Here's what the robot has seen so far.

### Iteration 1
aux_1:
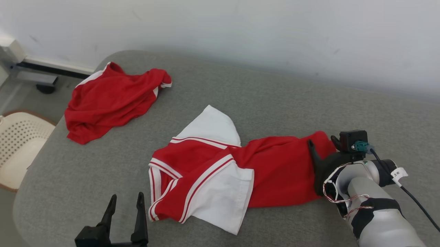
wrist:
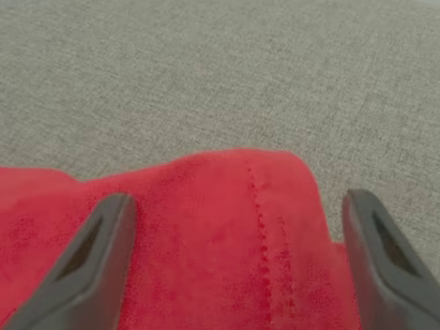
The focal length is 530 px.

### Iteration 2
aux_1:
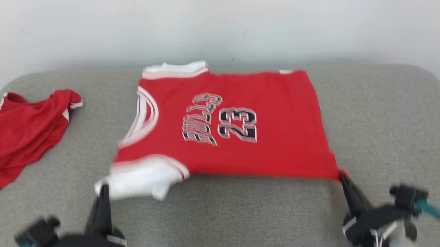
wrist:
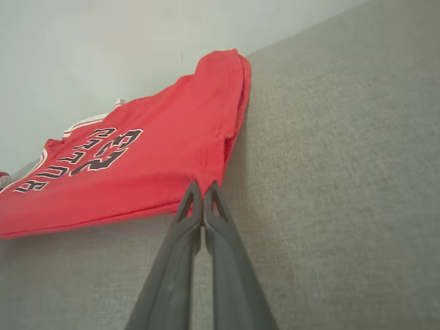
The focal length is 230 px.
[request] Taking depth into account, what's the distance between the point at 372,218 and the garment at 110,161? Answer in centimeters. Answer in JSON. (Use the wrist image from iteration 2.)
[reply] {"value_cm": 24.8}
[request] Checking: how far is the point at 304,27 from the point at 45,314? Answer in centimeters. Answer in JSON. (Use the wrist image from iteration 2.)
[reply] {"value_cm": 56.1}
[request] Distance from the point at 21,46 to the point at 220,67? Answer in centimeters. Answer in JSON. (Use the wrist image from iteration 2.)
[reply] {"value_cm": 51.0}
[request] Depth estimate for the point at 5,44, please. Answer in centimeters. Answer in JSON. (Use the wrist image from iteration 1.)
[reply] {"value_cm": 23.9}
